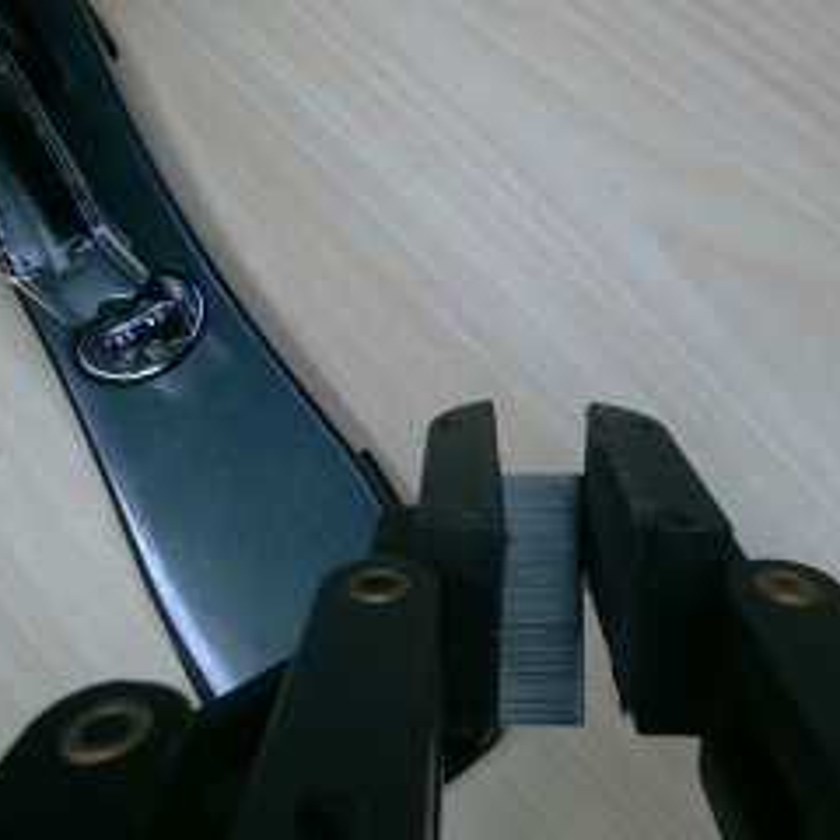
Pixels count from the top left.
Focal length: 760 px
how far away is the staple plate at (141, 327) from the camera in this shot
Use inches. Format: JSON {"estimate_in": 6.1}
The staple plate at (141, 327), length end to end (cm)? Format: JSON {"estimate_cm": 2.9}
